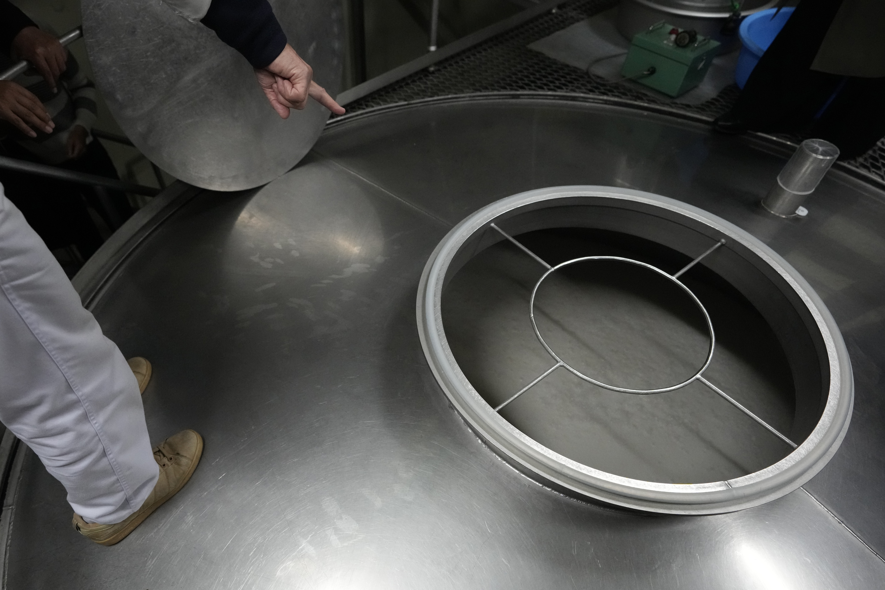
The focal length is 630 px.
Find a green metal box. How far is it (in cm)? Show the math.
Position in the image: (668, 60)
Edge pixels: (627, 58), (712, 62)
Apparent span = √((712 − 627)² + (62 − 58)²) = 85 px
Real span ≈ 25.1 cm
Depth = focal length × real span ÷ apparent span = 630 × 25.1 ÷ 85 = 186.0 cm
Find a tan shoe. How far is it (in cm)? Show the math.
Position in the image: (165, 486)
Edge pixels: (96, 542), (202, 437)
Apparent span = √((202 − 96)² + (542 − 437)²) = 149 px
Real span ≈ 24.9 cm
Depth = focal length × real span ÷ apparent span = 630 × 24.9 ÷ 149 = 105.3 cm
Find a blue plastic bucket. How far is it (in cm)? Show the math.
Position in the image: (758, 39)
Edge pixels: (734, 80), (775, 8)
Apparent span = √((775 − 734)² + (80 − 8)²) = 83 px
Real span ≈ 24.1 cm
Depth = focal length × real span ÷ apparent span = 630 × 24.1 ÷ 83 = 182.9 cm
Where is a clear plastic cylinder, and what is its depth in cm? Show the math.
Position in the image: (800, 176)
Edge pixels: (772, 212), (828, 141)
Apparent span = √((828 − 772)² + (212 − 141)²) = 90 px
Real span ≈ 21.3 cm
Depth = focal length × real span ÷ apparent span = 630 × 21.3 ÷ 90 = 149.1 cm
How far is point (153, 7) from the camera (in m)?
1.169
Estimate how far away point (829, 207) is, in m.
1.561
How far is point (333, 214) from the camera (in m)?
1.447
